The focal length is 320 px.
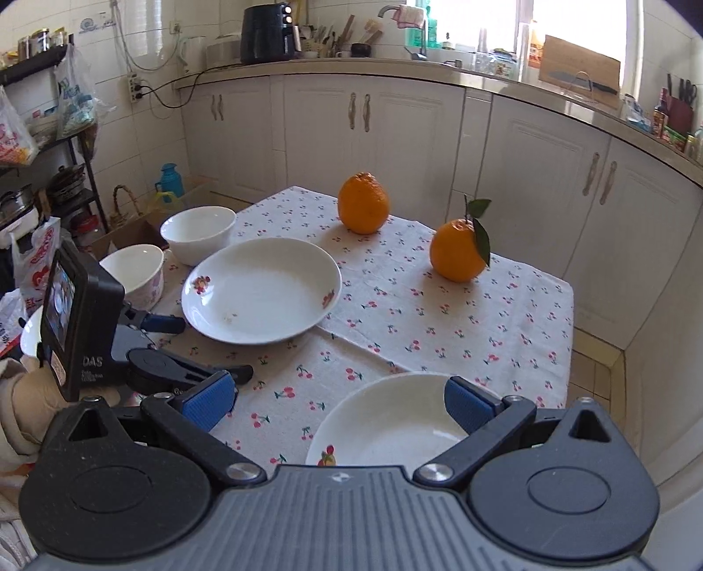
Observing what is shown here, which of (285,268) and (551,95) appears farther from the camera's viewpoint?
(551,95)

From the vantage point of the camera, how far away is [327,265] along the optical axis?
0.39 m

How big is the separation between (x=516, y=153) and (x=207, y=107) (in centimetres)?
152.4

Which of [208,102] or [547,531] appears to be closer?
[547,531]

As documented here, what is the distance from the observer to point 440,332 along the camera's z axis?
1.166ft

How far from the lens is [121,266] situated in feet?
1.23

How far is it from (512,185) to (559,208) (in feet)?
0.56

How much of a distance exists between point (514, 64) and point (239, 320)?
1.41m

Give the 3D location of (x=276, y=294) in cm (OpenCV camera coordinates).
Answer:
(-7.8, -0.9, 39.6)

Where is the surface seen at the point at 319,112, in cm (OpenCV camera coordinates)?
(-8.2, -74.4, 113.8)

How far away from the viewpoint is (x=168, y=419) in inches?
2.92

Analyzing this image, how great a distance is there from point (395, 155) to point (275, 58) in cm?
73.6

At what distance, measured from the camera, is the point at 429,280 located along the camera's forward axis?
428 millimetres

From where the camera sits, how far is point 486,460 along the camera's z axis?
6.3 centimetres

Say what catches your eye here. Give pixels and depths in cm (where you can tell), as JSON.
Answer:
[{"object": "single plate", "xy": [261, 290], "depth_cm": 39.8}, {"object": "stacked plates", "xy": [386, 422], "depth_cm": 26.1}, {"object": "shelf", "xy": [38, 184]}]

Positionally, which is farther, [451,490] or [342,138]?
[342,138]

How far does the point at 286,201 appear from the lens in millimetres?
599

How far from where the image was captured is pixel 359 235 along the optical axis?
1.665 ft
